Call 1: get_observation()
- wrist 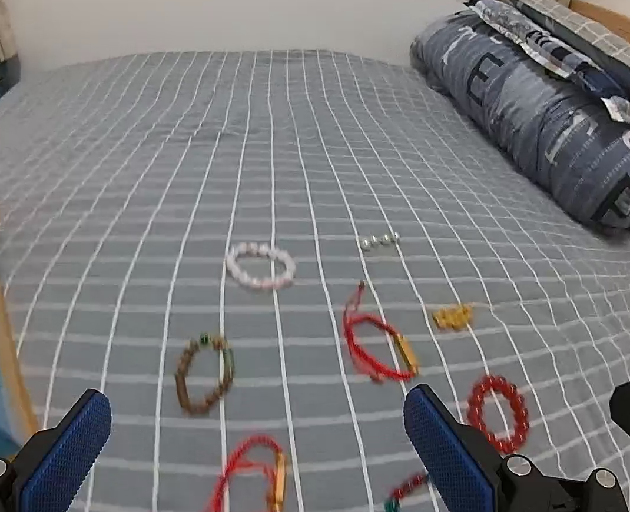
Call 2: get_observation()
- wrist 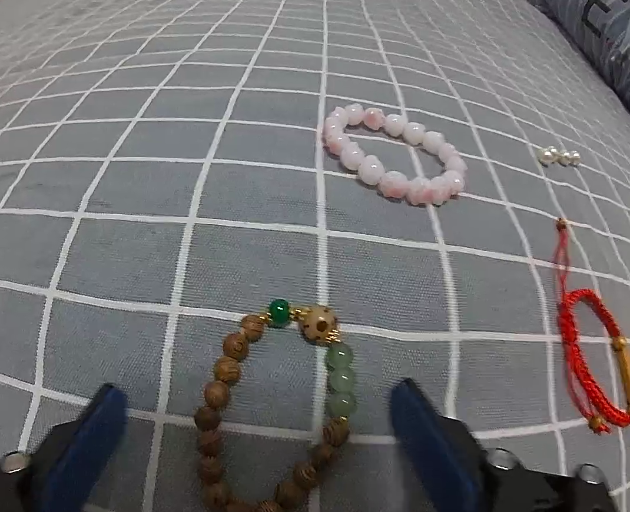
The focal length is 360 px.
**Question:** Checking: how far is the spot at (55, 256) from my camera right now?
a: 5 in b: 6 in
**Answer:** a

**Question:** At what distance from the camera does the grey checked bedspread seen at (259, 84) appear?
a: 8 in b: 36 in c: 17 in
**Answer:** a

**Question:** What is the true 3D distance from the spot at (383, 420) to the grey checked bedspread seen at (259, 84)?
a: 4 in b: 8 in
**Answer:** b

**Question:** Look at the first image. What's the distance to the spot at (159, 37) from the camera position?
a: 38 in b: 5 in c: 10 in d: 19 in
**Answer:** a

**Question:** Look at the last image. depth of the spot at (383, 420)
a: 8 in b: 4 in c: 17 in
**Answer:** b

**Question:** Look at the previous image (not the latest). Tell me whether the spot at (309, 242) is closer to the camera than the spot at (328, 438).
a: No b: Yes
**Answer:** a

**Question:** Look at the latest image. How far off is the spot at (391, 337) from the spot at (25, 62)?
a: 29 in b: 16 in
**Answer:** b

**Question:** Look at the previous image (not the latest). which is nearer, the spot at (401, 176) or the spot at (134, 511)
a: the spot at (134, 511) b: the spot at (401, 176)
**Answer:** a

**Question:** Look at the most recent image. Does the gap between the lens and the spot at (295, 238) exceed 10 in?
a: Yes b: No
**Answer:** b

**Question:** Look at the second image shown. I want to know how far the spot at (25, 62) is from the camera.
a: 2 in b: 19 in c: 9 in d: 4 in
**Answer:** c

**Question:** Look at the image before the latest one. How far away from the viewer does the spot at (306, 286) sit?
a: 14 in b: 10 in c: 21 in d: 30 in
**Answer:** a

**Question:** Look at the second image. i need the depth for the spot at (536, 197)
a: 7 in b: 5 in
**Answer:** a

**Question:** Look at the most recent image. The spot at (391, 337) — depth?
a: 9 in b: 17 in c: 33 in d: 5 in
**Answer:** d

